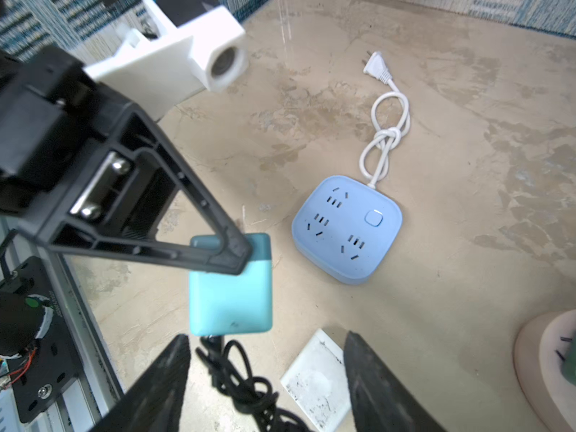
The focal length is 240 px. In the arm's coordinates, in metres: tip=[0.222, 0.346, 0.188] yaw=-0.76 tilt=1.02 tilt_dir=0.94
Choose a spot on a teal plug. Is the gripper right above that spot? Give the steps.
Teal plug: at (230, 299)
Going straight down, the gripper lands at: (298, 360)
Error right in the picture: about -0.017 m
Error up in the picture: about 0.021 m
Picture right, in the arm's axes = (cos(yaw), sin(yaw)) = (cos(-0.76), sin(-0.76)) = (0.725, -0.689)
Picture up, in the arm's axes = (-sin(yaw), cos(yaw)) = (0.689, 0.725)
Move = error right * picture right + error up * picture up = -0.017 * (0.725, -0.689) + 0.021 * (0.689, 0.725) = (0.002, 0.027) m
Target = tip + move = (0.222, 0.346) + (0.002, 0.027) = (0.224, 0.373) m
Distance to move = sqrt(0.002^2 + 0.027^2) = 0.027 m
Lined up (within 0.02 m)? 0.027 >= 0.02, so no
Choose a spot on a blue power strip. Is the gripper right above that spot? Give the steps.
Blue power strip: at (346, 227)
Going straight down, the gripper lands at: (298, 360)
Error right in the picture: about 0.059 m
Error up in the picture: about 0.113 m
Picture right, in the arm's axes = (cos(yaw), sin(yaw)) = (cos(-0.76), sin(-0.76)) = (0.725, -0.689)
Picture up, in the arm's axes = (-sin(yaw), cos(yaw)) = (0.689, 0.725)
Move = error right * picture right + error up * picture up = 0.059 * (0.725, -0.689) + 0.113 * (0.689, 0.725) = (0.121, 0.041) m
Target = tip + move = (0.222, 0.346) + (0.121, 0.041) = (0.343, 0.387) m
Distance to move = sqrt(0.121^2 + 0.041^2) = 0.128 m
Lined up (within 0.02 m)? 0.128 >= 0.02, so no
